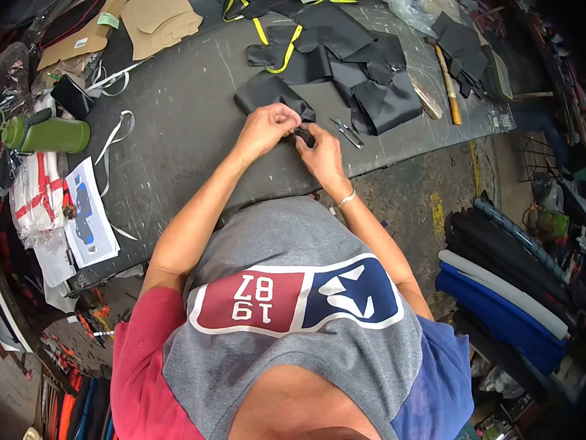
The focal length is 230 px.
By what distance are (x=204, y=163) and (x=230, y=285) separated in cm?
32.4

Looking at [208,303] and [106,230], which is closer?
[208,303]

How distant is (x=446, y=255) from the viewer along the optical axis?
65.64 inches

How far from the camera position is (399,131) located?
0.523 metres

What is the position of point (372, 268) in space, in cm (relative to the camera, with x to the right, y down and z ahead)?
(10.1, 6.1, 26.9)

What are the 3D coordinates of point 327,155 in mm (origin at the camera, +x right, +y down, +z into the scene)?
(65, -118, 401)

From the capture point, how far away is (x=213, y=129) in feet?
1.499

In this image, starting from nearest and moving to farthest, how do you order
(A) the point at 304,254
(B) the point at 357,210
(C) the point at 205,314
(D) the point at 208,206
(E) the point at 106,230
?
(C) the point at 205,314, (A) the point at 304,254, (D) the point at 208,206, (B) the point at 357,210, (E) the point at 106,230

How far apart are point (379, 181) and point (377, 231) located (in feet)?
3.980

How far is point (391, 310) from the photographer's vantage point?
0.701ft

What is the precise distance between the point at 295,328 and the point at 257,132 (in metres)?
0.293

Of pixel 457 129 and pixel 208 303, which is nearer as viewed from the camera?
pixel 208 303

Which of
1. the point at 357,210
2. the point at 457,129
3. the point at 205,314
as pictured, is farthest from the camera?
the point at 457,129

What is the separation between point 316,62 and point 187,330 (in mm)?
575

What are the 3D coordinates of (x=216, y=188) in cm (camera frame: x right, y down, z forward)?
(-12.0, -5.1, 34.1)

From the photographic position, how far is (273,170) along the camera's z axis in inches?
19.64

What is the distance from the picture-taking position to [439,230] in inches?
66.41

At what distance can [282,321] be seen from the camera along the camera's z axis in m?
0.228

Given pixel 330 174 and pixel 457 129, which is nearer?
pixel 330 174

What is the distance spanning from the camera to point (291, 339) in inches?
6.92

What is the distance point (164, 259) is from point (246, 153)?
212mm

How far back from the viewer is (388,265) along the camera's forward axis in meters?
0.368

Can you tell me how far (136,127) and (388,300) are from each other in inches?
24.53
